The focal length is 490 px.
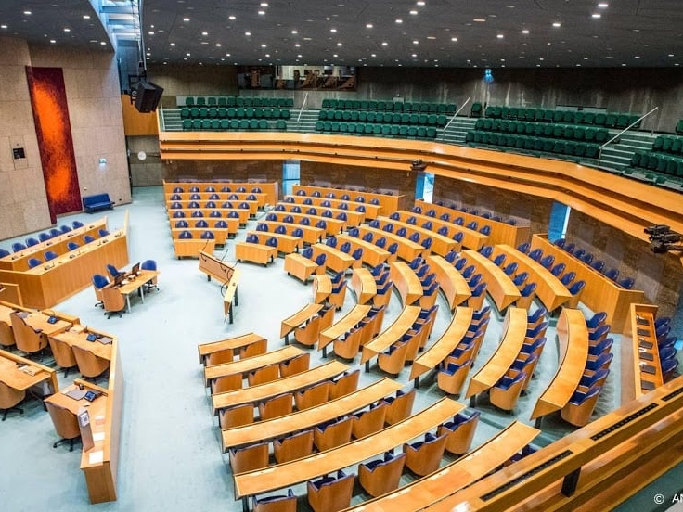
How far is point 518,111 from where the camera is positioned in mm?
16511

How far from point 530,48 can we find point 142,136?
51.4 ft

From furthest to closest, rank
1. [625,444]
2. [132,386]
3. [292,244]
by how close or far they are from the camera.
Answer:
[292,244]
[132,386]
[625,444]

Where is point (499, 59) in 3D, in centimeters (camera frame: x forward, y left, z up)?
(1417, -473, 585)

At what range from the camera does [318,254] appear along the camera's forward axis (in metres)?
12.1

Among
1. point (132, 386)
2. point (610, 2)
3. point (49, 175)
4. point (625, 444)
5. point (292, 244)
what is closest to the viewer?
point (625, 444)

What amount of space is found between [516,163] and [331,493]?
10.9 meters

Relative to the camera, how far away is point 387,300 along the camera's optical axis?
31.5ft

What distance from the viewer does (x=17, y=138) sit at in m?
14.1

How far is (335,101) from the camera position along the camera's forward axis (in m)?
20.4

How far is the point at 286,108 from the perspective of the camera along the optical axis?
68.1 feet

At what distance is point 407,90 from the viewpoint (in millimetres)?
20641

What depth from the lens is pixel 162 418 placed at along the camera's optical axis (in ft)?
22.3

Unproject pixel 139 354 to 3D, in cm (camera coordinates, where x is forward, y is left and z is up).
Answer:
(848, 338, -167)

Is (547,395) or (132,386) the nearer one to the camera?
(547,395)

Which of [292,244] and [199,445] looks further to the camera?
[292,244]

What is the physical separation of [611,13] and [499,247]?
610 centimetres

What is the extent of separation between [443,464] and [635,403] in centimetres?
295

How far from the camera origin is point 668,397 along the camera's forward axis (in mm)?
3184

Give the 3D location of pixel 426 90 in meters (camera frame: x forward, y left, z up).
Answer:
(20.23, -3.60, 6.96)

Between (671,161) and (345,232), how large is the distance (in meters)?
8.38

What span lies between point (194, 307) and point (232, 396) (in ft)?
14.0
